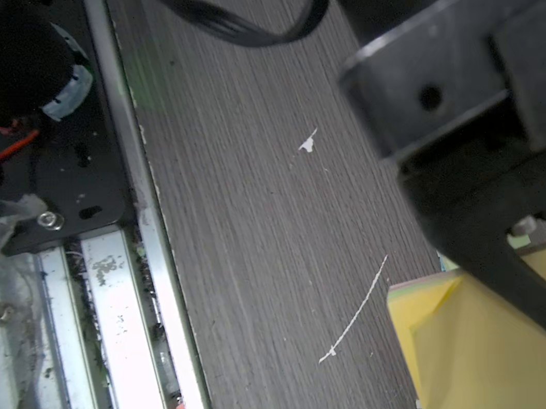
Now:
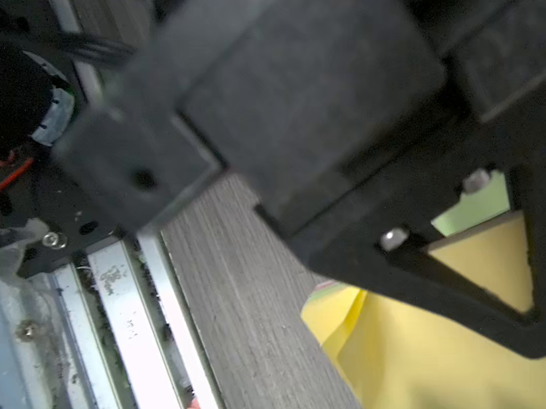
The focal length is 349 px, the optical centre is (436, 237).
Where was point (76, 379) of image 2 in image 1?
[50, 373]
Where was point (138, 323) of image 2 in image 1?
[130, 319]
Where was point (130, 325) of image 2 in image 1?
[120, 320]
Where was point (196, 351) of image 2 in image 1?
[189, 355]
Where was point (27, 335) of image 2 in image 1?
[0, 320]
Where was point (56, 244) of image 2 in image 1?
[52, 225]
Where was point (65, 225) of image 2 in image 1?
[64, 206]
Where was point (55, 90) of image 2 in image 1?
[75, 66]
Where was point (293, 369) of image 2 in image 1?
[289, 384]
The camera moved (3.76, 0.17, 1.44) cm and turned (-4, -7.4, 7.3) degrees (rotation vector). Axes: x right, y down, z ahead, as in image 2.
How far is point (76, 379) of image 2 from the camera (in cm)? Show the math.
In image 1: (50, 373)
Lens distortion: small, but non-square pixels can throw off triangulation
Depth ~ 20.5 cm
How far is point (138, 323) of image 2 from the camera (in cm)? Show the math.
In image 1: (130, 319)
Lens distortion: small, but non-square pixels can throw off triangulation
Depth ~ 21.5 cm
